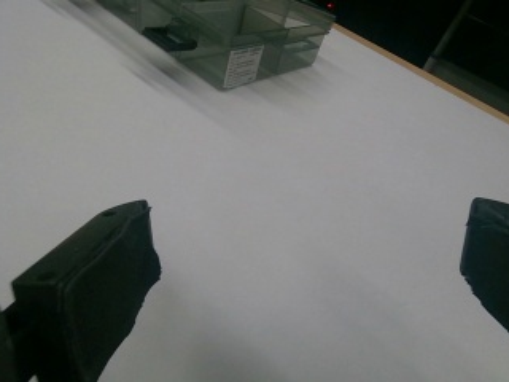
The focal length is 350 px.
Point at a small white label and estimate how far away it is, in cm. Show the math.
Location: (240, 67)
Edge pixels: (238, 84), (247, 46)
Apparent size = √((247 - 238)² + (84 - 46)²) = 39 px
True size ≈ 3.0 cm
Distance = focal length × true size / apparent size = 350 × 3.0 / 39 = 26.9 cm
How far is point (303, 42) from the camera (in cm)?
28.2
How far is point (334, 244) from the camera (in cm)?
18.1
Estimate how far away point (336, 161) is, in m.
0.236
